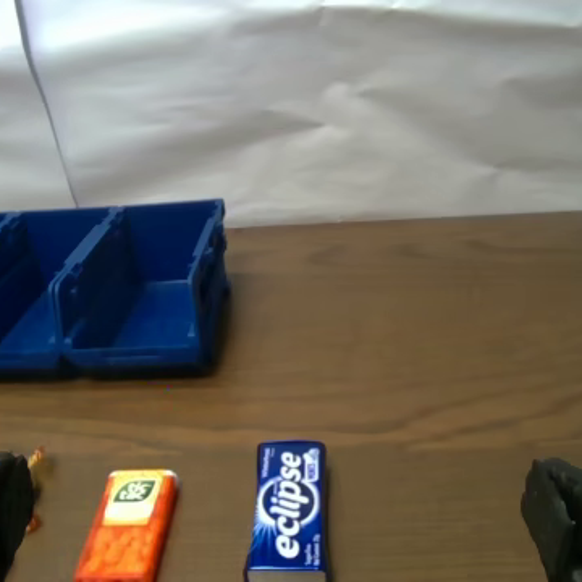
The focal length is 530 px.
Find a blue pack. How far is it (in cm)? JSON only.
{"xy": [290, 510], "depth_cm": 25.3}
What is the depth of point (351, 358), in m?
0.400
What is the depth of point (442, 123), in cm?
54.9
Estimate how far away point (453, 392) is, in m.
0.360
